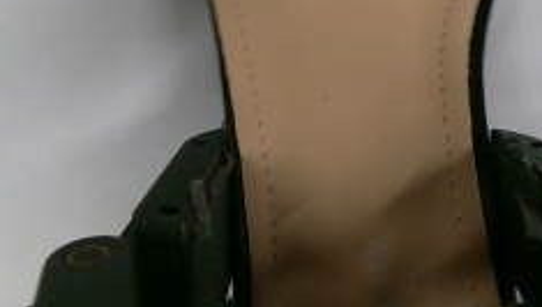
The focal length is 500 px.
(1) Please estimate how far the spot at pixel column 208, row 188 lies from the spot at pixel column 388, row 178. [cm] Answer in a sentence.
Solution: The Euclidean distance from the spot at pixel column 208, row 188 to the spot at pixel column 388, row 178 measures 3.1 cm.
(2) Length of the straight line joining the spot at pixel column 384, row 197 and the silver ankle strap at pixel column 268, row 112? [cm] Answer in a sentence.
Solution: I can't spot any silver ankle strap.
